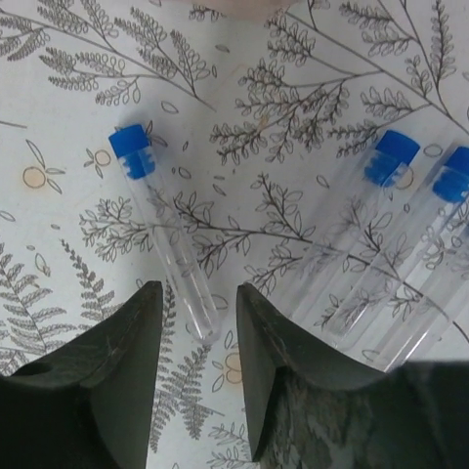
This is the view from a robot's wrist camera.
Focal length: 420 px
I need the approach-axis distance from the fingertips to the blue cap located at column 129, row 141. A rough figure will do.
roughly 4cm
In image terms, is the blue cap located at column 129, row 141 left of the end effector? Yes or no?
yes
